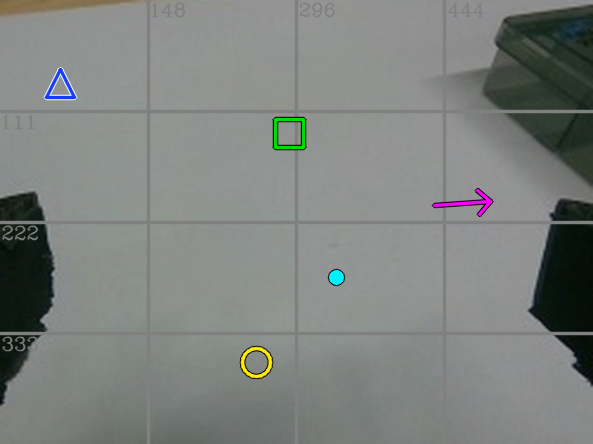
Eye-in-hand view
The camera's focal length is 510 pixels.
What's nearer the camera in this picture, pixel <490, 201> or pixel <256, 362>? pixel <256, 362>
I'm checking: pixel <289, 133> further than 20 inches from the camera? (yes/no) No.
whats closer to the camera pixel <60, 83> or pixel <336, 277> pixel <336, 277>
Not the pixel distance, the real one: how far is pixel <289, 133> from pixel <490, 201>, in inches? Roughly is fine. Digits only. 4
